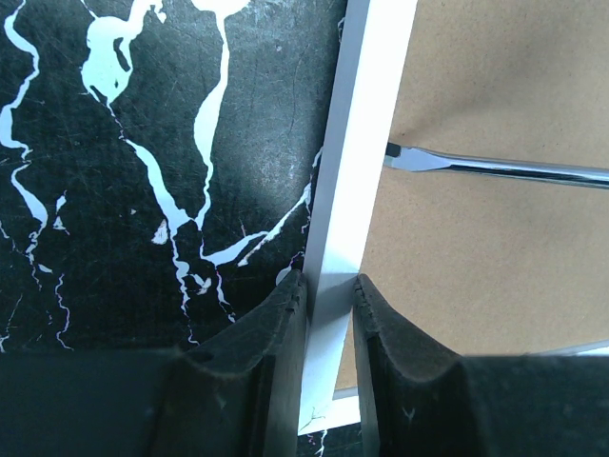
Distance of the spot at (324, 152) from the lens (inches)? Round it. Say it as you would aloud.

five inches

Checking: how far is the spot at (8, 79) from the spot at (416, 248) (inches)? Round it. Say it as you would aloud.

five inches

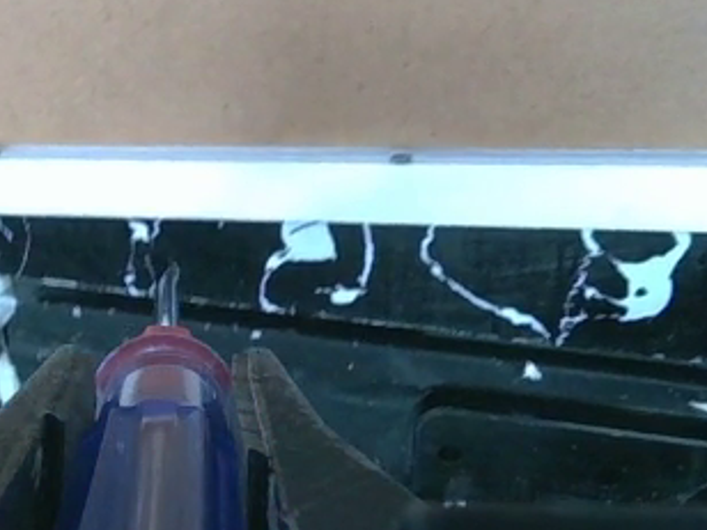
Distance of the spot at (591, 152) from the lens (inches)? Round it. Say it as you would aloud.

nine inches

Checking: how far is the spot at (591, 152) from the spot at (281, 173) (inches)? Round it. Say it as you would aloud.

three inches

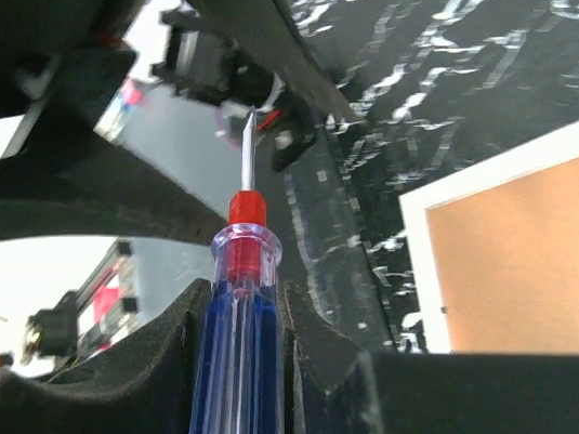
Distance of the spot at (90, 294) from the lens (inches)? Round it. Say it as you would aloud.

thirty-seven inches

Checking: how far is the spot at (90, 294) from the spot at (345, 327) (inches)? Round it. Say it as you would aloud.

twenty-eight inches

